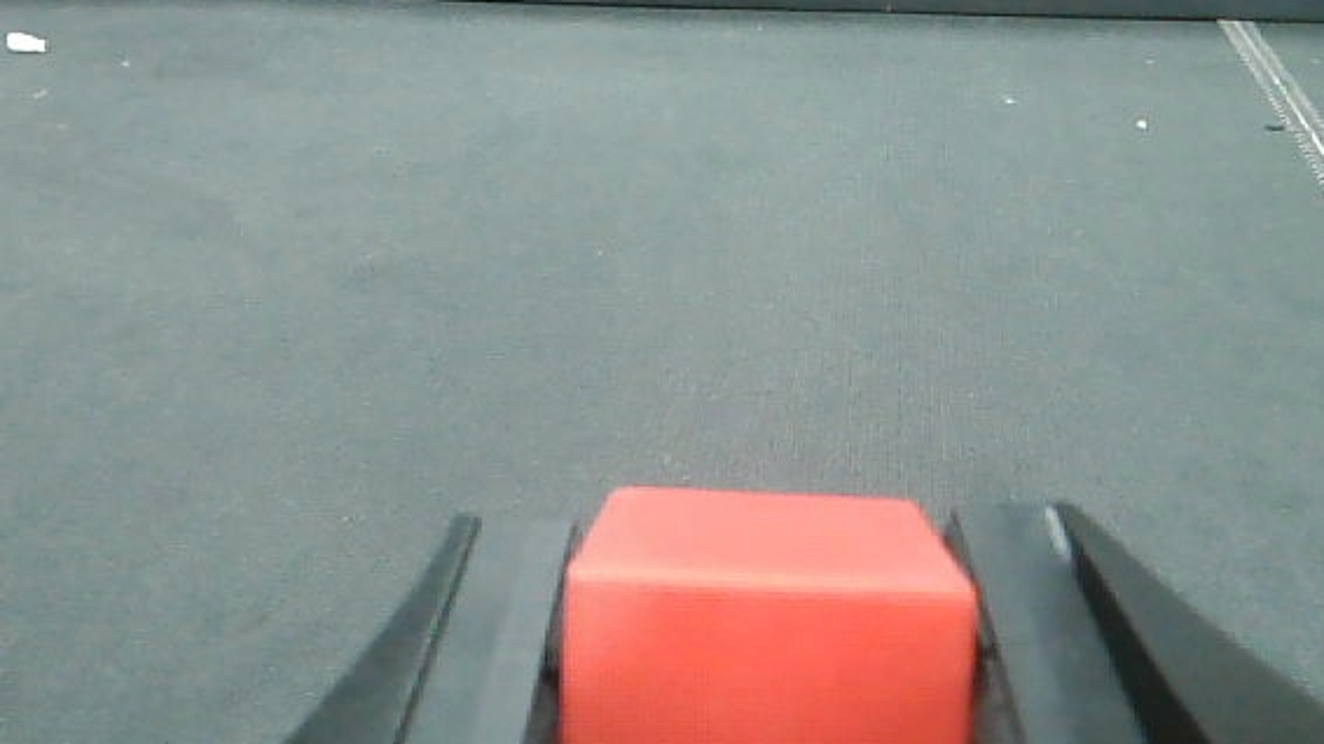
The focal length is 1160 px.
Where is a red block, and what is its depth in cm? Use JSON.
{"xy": [773, 649], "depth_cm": 9.2}
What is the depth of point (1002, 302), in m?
0.637
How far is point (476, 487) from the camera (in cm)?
52.0
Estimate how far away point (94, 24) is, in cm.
102.0
